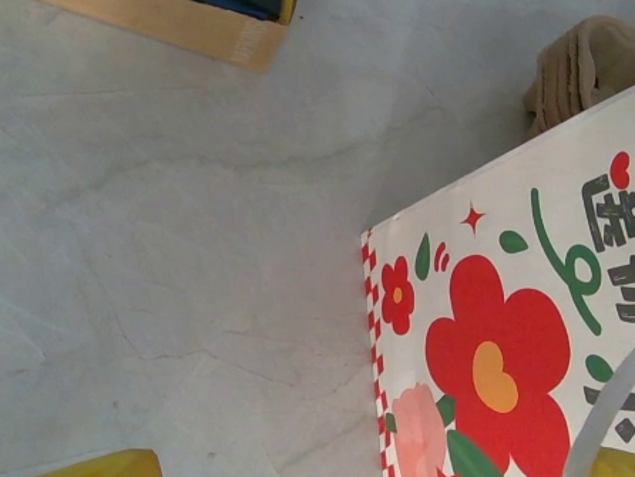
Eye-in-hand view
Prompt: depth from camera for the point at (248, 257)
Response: Approximately 13.9 inches

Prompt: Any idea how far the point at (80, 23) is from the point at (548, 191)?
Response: Approximately 11.3 inches

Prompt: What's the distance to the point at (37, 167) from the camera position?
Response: Approximately 12.7 inches

